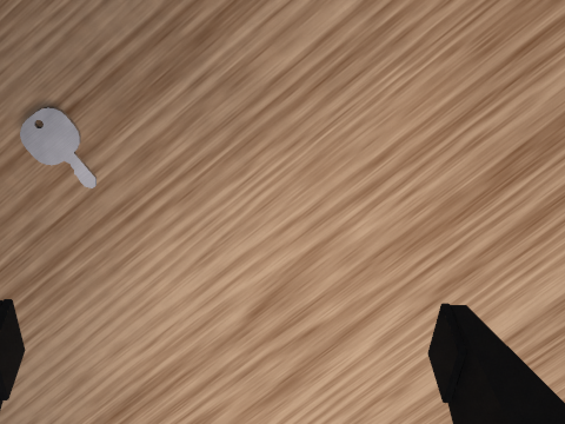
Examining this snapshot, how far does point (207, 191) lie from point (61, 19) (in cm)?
10.2

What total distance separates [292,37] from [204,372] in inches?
7.10

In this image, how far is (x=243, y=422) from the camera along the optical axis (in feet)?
1.211

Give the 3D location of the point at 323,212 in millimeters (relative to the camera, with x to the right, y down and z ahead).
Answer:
(20, 0, 333)

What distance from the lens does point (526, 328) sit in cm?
36.7

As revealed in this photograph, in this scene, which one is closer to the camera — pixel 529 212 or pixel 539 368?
pixel 529 212

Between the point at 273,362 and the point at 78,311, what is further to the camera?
the point at 273,362

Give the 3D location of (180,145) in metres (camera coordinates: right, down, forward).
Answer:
(-0.048, -0.032, 0.314)

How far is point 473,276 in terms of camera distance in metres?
0.353

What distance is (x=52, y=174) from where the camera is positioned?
1.023ft

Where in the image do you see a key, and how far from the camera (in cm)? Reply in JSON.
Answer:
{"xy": [55, 141], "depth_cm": 30.3}

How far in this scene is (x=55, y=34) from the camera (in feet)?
0.955

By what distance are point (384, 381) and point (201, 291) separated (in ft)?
0.374

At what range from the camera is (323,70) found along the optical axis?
0.309m

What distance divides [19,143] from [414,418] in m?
0.258

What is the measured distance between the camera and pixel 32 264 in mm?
326

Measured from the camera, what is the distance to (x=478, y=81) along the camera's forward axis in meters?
0.319

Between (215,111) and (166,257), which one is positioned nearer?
(215,111)
